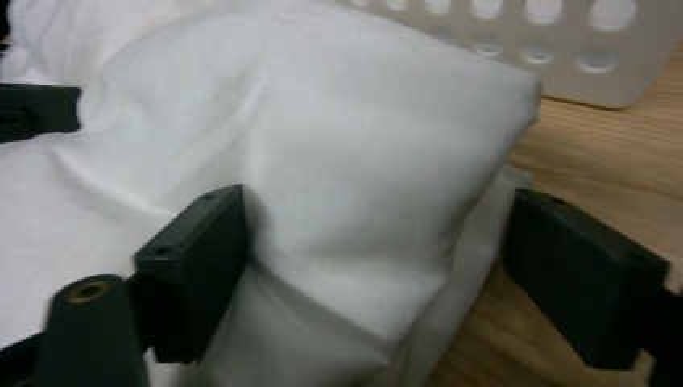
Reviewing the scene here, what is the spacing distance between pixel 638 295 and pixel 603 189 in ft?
0.17

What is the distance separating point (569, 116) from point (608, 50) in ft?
0.09

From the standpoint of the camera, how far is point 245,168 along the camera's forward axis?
0.09 metres

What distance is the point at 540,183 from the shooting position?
0.356 ft

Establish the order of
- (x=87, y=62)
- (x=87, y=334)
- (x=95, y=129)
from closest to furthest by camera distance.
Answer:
(x=87, y=334), (x=95, y=129), (x=87, y=62)

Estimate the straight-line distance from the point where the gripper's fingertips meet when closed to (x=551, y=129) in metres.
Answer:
0.07

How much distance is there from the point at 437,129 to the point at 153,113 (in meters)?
0.09

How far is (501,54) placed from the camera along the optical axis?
109 millimetres

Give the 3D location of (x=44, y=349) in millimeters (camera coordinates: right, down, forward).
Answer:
(-42, 22, 49)

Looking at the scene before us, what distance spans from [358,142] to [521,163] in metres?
0.07

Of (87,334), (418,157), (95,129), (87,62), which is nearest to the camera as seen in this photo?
(87,334)

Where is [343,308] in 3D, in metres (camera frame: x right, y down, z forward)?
(0.001, 0.025, 0.077)

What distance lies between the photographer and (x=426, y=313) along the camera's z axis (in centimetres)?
8.2

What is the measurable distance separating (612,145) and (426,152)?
0.07 m

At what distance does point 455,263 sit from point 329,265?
0.03 metres

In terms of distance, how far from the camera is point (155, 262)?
0.207 ft

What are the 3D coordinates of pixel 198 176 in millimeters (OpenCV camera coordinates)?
(-40, -5, 99)

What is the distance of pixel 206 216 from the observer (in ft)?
0.25

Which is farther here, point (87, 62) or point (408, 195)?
point (87, 62)

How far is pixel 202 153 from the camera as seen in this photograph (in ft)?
0.32

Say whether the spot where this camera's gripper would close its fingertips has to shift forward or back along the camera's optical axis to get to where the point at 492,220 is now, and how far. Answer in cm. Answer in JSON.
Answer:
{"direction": "back", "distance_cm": 2.2}

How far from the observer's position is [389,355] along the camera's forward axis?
7.8 cm

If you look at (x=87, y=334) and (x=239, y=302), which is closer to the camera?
(x=87, y=334)

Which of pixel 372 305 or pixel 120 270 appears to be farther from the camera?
pixel 120 270

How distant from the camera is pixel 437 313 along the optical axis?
87mm

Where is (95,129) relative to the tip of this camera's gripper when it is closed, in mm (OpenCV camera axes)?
(-102, -31, 19)

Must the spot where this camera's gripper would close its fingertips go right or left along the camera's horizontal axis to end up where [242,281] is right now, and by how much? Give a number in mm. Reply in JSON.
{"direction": "left", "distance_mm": 34}
